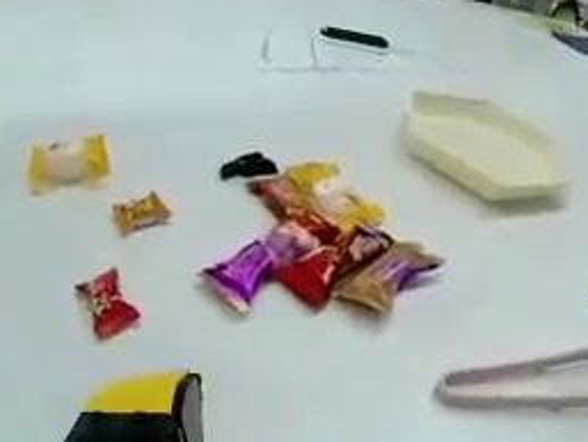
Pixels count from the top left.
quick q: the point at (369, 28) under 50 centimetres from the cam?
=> No
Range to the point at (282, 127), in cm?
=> 49 centimetres
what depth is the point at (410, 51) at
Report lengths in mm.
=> 799 millimetres
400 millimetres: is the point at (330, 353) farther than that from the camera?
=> No
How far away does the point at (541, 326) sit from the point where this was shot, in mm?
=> 328 millimetres
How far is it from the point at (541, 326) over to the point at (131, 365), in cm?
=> 29 centimetres
